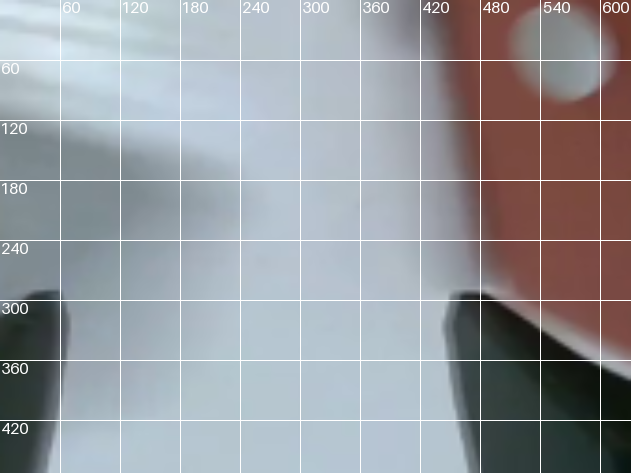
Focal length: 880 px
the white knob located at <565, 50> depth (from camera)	0.186 m.
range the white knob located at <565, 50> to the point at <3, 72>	0.114 m.
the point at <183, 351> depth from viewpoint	0.195 m.
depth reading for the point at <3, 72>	0.150 m.
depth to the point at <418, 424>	0.256 m.
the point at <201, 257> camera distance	0.190 m.
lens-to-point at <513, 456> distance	0.114 m.
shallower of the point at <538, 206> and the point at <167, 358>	The point at <167, 358>.
